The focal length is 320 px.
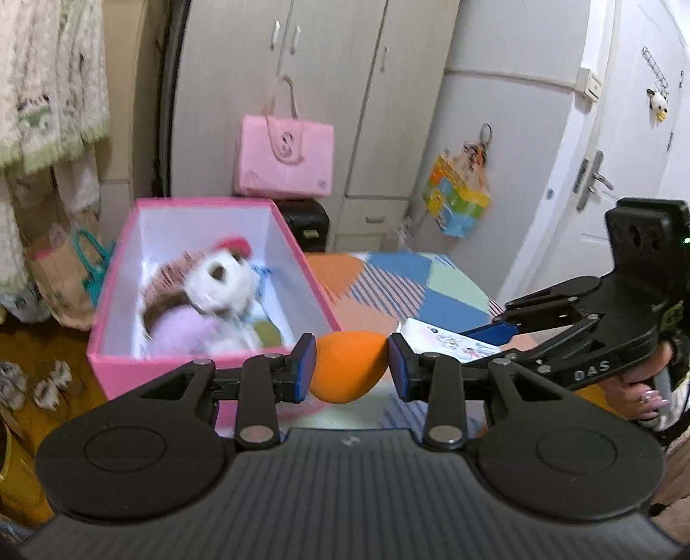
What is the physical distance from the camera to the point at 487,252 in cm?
107.3

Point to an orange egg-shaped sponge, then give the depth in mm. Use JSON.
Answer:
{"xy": [347, 365], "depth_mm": 142}

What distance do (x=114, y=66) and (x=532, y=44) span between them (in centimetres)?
144.0

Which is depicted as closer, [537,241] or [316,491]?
[316,491]

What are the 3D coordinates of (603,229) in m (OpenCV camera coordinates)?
(1.031, -0.150, 0.997)

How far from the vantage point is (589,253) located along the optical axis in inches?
40.98

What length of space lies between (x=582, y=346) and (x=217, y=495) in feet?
0.60

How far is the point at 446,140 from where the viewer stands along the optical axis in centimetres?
125.4

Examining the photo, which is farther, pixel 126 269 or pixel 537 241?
pixel 537 241

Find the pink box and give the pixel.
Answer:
(155,369)

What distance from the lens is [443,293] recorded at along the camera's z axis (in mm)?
553

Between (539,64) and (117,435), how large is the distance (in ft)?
3.95

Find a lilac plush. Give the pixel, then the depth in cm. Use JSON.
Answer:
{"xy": [180, 331], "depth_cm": 28.2}

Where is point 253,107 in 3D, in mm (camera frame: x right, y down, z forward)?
(-322, -541, 965)

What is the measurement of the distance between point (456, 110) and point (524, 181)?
0.49m

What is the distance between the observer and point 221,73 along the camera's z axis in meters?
0.85

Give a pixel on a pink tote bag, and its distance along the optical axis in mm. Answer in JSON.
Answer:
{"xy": [287, 160], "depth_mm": 1006}

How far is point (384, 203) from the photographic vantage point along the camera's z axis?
143.4 centimetres

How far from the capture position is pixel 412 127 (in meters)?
1.27

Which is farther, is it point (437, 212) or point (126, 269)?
point (437, 212)

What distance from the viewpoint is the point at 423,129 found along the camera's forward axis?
1303 millimetres
